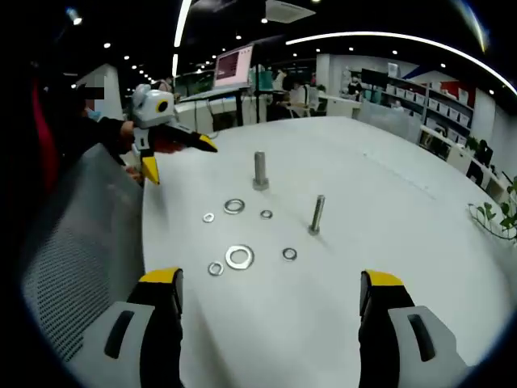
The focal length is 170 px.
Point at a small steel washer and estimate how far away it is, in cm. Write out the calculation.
Location: (236, 201)
Edges: (224, 206), (244, 206)
Span in pixels = 244 - 224 = 20 px
Actual span ≈ 3.3 cm
Distance from the camera = focal length × actual span / span in pixels = 170 × 3.3 / 20 = 28.1 cm
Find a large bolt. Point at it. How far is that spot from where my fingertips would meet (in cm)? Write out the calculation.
Where the fingertips would meet: at (269, 276), depth ≈ 12.5 cm
Large bolt: at (261, 182), depth ≈ 30.2 cm
Ahead = object depth - fingertip depth = 30.2 - 12.5 = 17.7 cm
Right of the fingertips ≈ -1.0 cm
Down from the fingertips ≈ -8.9 cm
Distance = √(ahead² + right² + down²) = √(17.7² + (-1.0)² + (-8.9)²) = 19.8 cm
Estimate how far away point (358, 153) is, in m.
0.447
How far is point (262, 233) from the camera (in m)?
0.228
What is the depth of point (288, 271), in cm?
18.2
